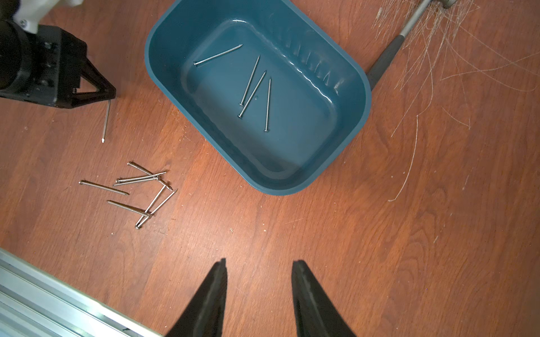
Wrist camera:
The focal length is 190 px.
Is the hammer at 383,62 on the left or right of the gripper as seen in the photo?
right

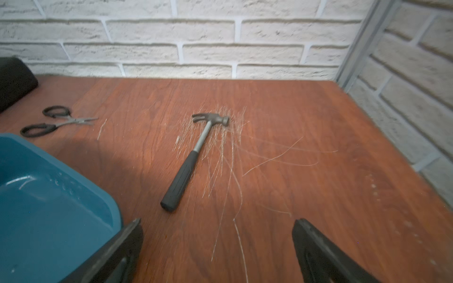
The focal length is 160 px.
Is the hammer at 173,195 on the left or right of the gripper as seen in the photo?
left

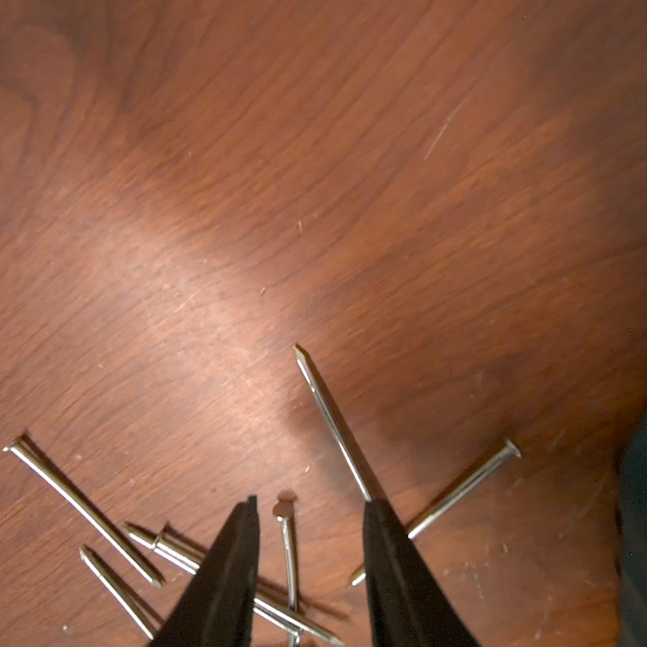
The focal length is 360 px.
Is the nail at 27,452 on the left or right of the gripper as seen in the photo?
left

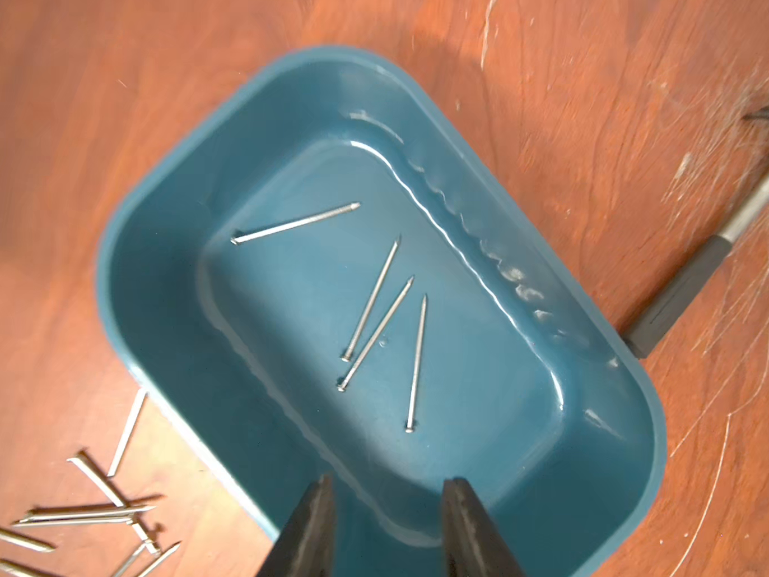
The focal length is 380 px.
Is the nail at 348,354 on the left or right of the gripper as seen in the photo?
left

